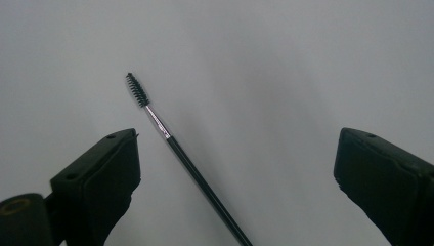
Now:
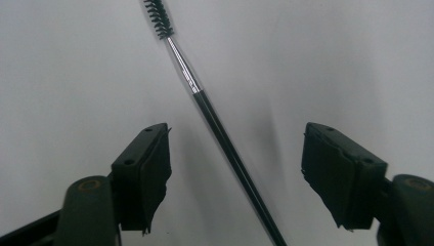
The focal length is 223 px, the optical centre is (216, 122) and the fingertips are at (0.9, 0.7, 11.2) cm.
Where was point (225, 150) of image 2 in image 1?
[196, 180]
